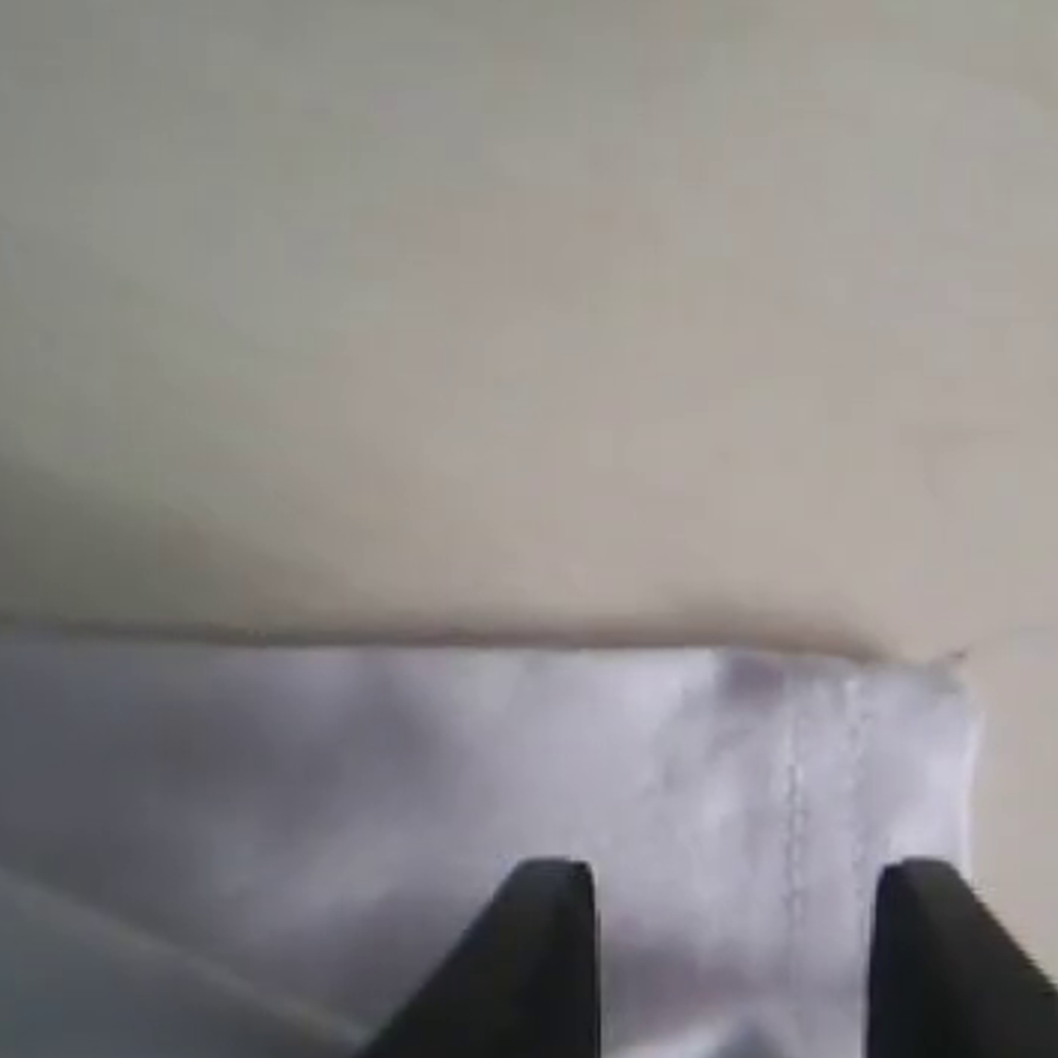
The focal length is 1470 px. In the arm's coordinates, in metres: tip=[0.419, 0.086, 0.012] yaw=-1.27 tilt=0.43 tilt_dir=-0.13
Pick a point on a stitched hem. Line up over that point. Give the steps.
Stitched hem: pixel (808, 766)
Where the gripper would land: (658, 881)
Offset right in the image ≈ 0.016 m
Offset up in the image ≈ 0.011 m
Image right, in the arm's axes = (cos(yaw), sin(yaw)) = (cos(-1.27), sin(-1.27)) = (0.296, -0.955)
Image up, in the arm's axes = (-sin(yaw), cos(yaw)) = (0.955, 0.296)
Move = offset right × image right + offset up × image up = 0.016 × (0.296, -0.955) + 0.011 × (0.955, 0.296) = (0.015, -0.012) m
New position = tip + move = (0.419, 0.086) + (0.015, -0.012) = (0.434, 0.074) m
Distance to move = √(0.015² + (-0.012)²) = 0.019 m
Lined up before moving (within 0.02 m)? 0.019 < 0.02, so yes
